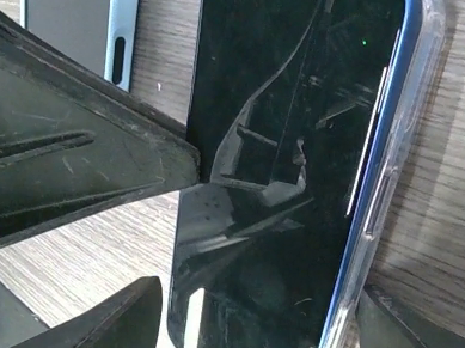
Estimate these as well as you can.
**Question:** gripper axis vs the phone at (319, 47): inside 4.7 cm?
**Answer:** No.

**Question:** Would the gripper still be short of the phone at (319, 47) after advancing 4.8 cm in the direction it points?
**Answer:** No.

